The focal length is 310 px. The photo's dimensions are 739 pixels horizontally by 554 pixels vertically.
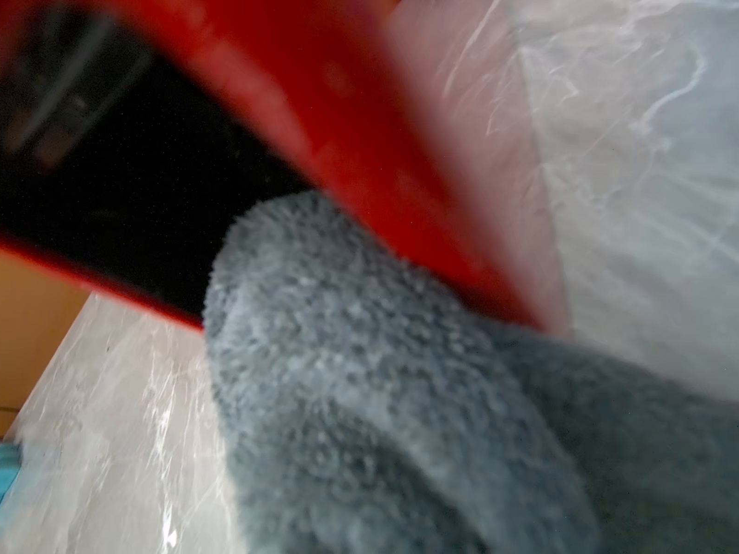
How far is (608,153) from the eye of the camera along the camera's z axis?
133mm

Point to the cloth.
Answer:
(393,383)

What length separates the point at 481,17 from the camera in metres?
0.212

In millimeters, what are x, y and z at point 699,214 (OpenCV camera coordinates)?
(107, -19, 110)

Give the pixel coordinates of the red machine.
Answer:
(345, 143)

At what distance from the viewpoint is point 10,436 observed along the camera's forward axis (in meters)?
0.354

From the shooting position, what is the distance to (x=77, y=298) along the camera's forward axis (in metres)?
0.430

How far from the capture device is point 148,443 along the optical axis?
208mm

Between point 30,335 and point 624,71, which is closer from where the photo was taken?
point 624,71

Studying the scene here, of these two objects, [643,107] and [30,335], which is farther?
[30,335]

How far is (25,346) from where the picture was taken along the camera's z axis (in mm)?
395

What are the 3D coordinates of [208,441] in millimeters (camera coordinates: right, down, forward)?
(-96, 91, 180)

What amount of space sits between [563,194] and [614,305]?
48 millimetres

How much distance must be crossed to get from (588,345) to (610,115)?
9.5 centimetres

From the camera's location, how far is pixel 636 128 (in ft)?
0.432

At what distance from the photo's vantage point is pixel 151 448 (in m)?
0.204

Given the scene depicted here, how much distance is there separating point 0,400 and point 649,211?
67.9 centimetres

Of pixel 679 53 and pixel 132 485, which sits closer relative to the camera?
pixel 679 53

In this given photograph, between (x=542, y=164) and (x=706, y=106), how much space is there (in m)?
0.052
